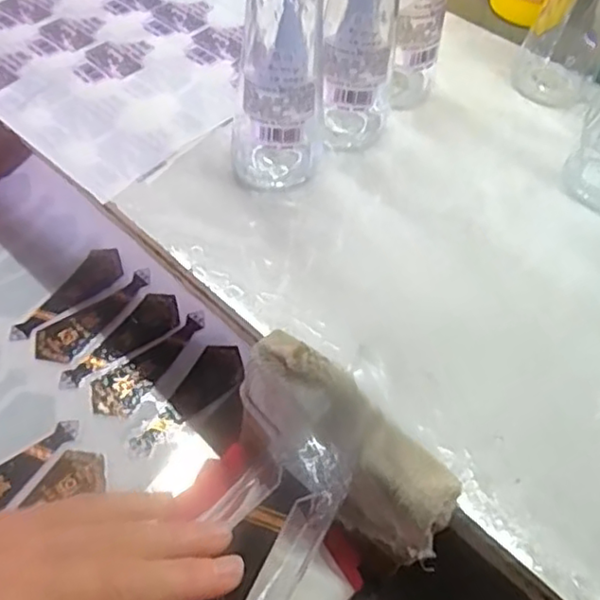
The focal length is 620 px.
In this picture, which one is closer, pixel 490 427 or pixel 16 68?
pixel 490 427

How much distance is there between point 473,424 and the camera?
35.8 cm

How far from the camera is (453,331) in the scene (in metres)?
0.391

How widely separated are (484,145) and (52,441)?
1.294 feet

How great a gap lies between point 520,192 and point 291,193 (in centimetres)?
17.1

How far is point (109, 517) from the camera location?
278 mm

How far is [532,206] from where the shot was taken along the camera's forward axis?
1.490 feet

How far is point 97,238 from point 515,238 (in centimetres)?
34.8

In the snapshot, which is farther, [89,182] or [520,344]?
[89,182]

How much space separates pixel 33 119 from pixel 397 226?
0.293 metres

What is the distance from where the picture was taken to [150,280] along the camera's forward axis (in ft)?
1.737

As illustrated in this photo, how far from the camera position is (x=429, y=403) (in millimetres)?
363

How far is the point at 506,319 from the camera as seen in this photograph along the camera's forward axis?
1.308 ft

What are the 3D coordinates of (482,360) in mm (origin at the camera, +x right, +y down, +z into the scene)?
(109, 34, 382)

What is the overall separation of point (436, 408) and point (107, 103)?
1.132 feet

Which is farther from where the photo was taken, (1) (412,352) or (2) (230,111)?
(2) (230,111)

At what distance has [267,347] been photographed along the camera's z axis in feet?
1.109

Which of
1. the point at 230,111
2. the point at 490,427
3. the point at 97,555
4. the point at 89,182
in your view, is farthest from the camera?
the point at 230,111

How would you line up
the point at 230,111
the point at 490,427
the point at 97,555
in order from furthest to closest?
1. the point at 230,111
2. the point at 490,427
3. the point at 97,555

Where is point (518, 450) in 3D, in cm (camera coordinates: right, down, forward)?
(11.8, 8.0, 35.3)

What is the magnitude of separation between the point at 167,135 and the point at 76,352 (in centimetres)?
18.3

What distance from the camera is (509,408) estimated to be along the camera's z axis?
14.40 inches

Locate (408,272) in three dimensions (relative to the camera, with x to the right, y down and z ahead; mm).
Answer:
(72, -20, 416)
